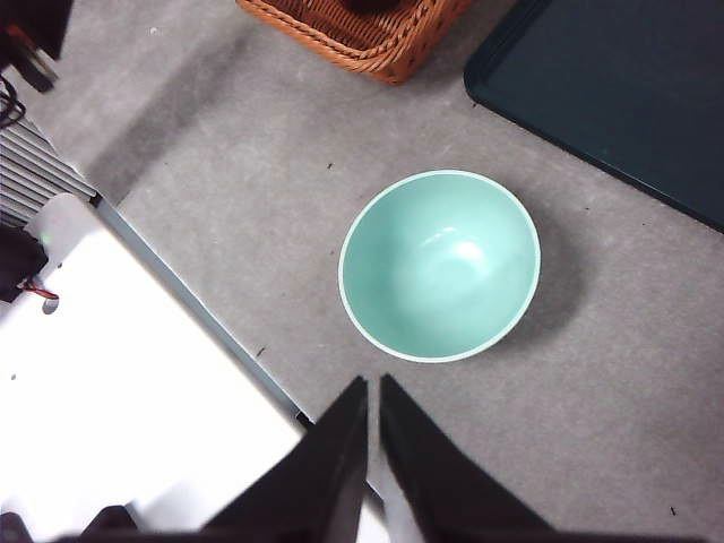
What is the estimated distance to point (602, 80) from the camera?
0.357m

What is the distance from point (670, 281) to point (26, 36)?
45.6cm

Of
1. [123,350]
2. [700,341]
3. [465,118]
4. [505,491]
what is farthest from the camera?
[123,350]

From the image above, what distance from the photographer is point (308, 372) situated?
362mm

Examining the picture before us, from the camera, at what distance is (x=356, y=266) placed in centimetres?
32.4

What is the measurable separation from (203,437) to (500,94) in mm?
334

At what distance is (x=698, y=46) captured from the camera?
341 mm

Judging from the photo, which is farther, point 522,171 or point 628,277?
point 522,171

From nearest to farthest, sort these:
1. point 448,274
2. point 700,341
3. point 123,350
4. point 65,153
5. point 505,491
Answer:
point 505,491 < point 700,341 < point 448,274 < point 123,350 < point 65,153

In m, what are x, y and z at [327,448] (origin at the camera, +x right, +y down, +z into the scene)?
(-0.007, 0.030, 0.087)

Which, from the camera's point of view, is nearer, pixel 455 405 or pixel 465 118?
pixel 455 405

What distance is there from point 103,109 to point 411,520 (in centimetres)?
57.6

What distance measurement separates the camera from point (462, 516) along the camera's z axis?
6.8 centimetres

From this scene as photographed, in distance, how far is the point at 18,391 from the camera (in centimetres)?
44.5

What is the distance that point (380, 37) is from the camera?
43.2cm

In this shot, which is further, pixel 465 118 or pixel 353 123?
pixel 353 123

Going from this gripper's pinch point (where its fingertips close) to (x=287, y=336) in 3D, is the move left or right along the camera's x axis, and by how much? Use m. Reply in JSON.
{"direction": "left", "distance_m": 0.062}

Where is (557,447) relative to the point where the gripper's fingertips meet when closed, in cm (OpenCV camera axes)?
(10.6, 7.3, 17.2)

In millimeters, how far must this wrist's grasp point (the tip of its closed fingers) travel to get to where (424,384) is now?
219

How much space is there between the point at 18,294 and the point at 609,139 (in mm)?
522

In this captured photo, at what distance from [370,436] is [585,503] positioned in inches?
5.13

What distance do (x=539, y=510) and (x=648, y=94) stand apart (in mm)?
274

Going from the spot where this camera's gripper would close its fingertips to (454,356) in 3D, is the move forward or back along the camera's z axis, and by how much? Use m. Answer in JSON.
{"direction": "forward", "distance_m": 0.156}

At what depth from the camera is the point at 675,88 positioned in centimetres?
33.7

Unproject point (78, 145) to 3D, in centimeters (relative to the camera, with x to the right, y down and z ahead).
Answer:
(-30.2, -12.9, 53.0)

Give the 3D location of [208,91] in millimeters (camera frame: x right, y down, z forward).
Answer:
(-156, -172, 492)

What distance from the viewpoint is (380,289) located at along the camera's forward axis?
0.346m
